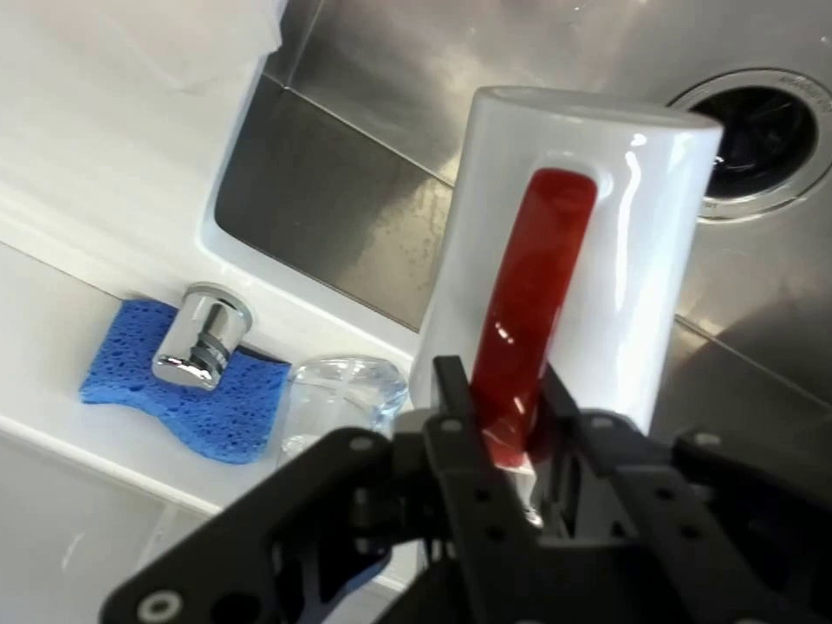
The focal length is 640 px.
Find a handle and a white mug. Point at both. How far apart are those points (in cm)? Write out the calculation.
Handle: at (559, 200), depth ~ 14.2 cm
White mug: at (586, 165), depth ~ 15.5 cm
Gap across the image ~ 1.5 cm
Depth gap = 15.5 - 14.2 = 1.3 cm
Straight-line distance = sqrt(gap across the image**2 + depth gap**2) = sqrt(1.5**2 + 1.3**2) = 2.0 cm
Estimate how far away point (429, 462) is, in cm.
11.4
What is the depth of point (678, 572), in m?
0.080
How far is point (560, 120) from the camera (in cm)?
15.4
